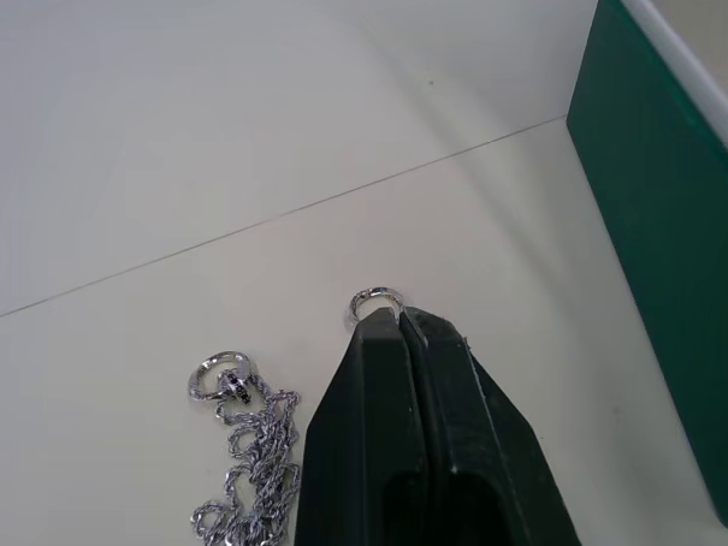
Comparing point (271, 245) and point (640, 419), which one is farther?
point (271, 245)

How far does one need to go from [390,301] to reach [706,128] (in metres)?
0.102

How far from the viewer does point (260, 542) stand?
12.7 cm

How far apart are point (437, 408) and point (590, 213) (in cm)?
14.4

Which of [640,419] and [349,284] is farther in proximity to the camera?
[349,284]

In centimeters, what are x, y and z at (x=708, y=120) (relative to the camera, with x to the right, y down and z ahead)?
(8.3, -3.6, 11.4)

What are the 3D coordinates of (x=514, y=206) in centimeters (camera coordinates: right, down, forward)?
(5.8, -2.6, 18.5)

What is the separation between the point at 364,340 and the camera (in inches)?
2.96

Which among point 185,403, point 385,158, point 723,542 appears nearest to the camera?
point 723,542

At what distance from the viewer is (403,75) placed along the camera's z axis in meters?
0.237

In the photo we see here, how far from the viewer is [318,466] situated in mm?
61

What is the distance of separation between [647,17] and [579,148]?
5.9cm

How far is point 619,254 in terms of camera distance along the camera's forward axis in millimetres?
167

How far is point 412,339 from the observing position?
3.03 inches

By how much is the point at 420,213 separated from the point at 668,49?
3.67 inches

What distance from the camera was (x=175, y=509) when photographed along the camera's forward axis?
0.142m

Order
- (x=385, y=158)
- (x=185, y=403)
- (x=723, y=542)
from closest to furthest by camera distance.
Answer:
(x=723, y=542), (x=185, y=403), (x=385, y=158)

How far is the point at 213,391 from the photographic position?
16.2cm

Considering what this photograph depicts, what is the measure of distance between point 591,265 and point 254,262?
4.97 inches

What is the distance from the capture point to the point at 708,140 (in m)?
0.113

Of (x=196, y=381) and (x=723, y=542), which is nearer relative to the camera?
(x=723, y=542)

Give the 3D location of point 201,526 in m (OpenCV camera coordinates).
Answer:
(-0.047, 0.074, 0.137)

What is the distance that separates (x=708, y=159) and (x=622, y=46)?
55mm
